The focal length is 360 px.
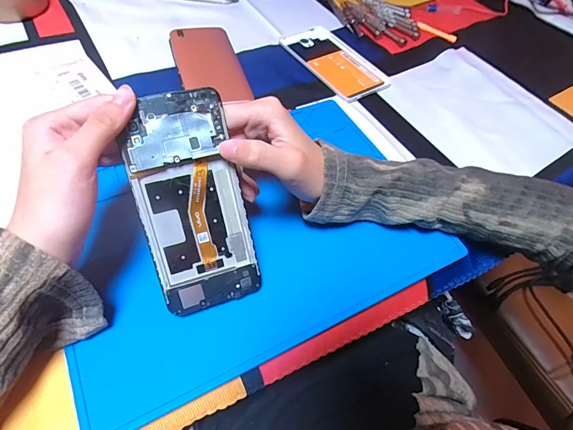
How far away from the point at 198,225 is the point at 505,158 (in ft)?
1.132

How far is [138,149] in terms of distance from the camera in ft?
0.761

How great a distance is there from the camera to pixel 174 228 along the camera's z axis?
0.253 metres

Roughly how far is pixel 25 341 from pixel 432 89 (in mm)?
479

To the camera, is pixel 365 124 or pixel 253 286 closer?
pixel 253 286

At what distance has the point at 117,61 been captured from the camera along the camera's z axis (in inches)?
17.53

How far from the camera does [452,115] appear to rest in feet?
1.423

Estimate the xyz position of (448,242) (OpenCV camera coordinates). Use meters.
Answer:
(0.144, 0.025, 0.326)

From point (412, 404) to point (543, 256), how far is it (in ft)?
0.565

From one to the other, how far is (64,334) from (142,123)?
151 mm

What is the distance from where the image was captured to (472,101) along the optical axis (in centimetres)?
44.6

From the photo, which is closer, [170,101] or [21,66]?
[170,101]

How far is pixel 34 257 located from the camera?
0.191 metres

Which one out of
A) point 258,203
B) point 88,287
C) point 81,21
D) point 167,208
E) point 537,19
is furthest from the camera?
point 537,19

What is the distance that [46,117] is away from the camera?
20.7 cm

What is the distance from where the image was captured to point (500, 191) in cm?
30.0

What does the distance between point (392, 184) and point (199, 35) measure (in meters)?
0.341

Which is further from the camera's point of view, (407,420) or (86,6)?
(86,6)

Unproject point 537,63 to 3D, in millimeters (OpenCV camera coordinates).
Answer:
(383, -231, 559)

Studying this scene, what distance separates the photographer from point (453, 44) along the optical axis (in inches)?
20.83

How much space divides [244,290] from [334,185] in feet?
0.340

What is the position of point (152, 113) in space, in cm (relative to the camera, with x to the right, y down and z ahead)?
(-8.6, -6.5, 23.2)

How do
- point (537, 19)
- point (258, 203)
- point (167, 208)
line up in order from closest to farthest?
point (167, 208) → point (258, 203) → point (537, 19)
